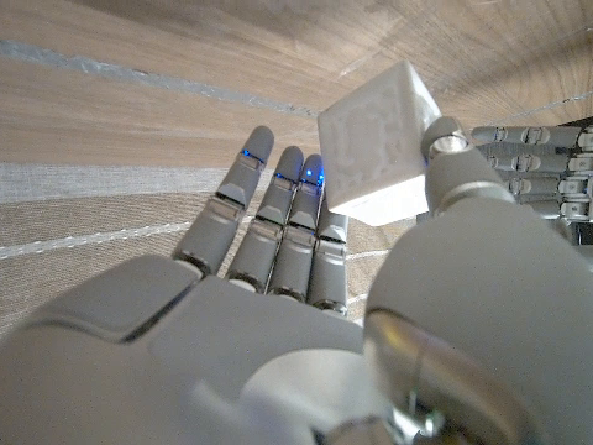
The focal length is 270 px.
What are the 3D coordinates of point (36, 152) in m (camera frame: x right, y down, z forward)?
(-0.283, -0.070, 0.308)

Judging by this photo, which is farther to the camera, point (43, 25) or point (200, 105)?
point (200, 105)

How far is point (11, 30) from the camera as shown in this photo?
0.15m

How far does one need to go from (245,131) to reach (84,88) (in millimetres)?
169

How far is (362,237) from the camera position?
2.582 feet

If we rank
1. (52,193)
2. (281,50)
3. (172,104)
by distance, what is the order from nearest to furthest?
1. (281,50)
2. (172,104)
3. (52,193)

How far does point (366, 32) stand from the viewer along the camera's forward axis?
0.19m

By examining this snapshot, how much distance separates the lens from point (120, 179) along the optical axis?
40.1 cm

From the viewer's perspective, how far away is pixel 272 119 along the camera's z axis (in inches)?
12.75

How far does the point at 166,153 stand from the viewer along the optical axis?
0.39 metres

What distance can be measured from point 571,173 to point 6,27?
0.44 meters

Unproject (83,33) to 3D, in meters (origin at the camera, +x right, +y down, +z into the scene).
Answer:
(-0.117, -0.095, 0.156)

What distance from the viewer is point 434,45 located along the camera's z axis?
217 millimetres

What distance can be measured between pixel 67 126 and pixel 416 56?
31.7cm

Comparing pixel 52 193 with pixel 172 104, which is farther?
pixel 52 193

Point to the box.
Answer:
(377, 139)

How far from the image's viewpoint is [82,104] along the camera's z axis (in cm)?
22.7
